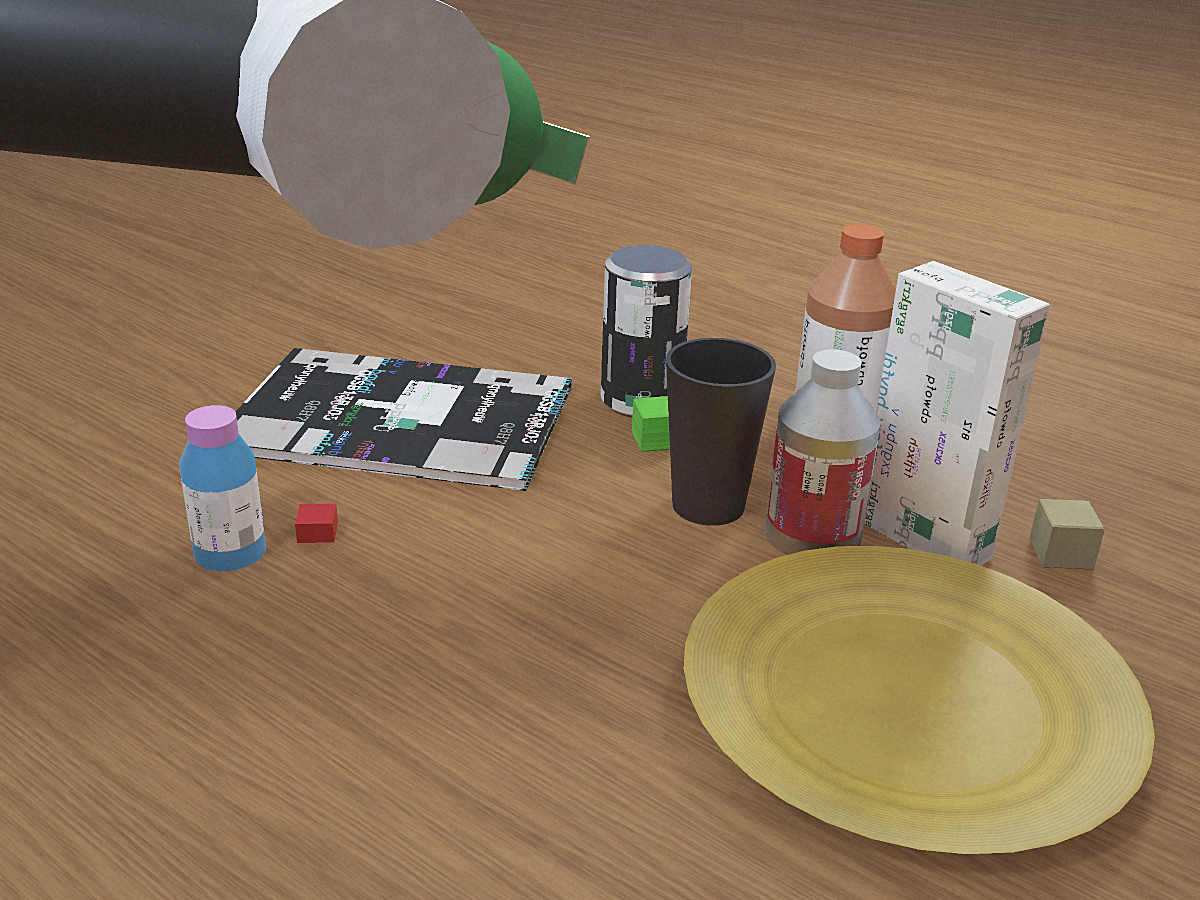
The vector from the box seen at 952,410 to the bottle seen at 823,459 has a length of 0.084 metres.
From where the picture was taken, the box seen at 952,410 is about 0.771 metres away.
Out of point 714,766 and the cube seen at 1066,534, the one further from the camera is the cube seen at 1066,534.
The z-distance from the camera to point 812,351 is 0.934 metres.
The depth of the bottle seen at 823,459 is 0.780 metres.
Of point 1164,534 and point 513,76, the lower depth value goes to point 513,76.
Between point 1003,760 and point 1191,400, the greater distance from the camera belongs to point 1191,400.
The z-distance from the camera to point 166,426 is 0.949 metres.
